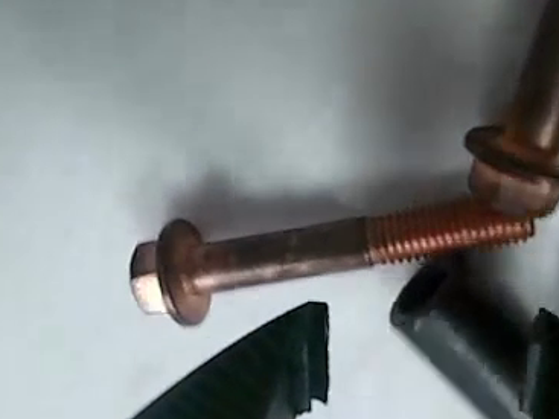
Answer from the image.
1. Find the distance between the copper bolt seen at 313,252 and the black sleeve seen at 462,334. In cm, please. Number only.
3.1
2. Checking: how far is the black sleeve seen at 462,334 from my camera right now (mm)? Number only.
119
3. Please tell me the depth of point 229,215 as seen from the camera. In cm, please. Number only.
13.1
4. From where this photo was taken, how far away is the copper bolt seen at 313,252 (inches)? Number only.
4.7
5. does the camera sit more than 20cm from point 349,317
no
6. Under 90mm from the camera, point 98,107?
no
